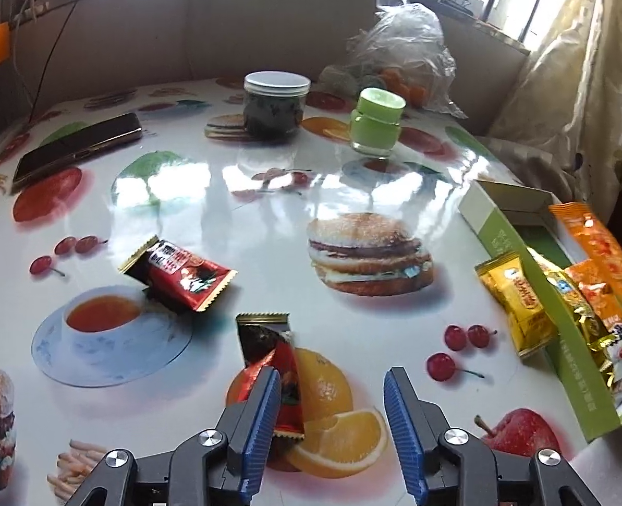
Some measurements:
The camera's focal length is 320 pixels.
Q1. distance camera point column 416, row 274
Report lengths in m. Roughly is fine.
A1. 0.22 m.

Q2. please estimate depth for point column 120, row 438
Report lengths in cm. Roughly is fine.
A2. Roughly 12 cm from the viewpoint.

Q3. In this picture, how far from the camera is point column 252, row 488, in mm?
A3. It's about 65 mm away.

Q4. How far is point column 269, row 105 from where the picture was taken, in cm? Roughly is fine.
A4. Estimated at 31 cm.

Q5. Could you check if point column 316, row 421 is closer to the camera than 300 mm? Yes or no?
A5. yes

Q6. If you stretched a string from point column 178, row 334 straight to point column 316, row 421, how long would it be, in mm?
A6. It comes to 87 mm.

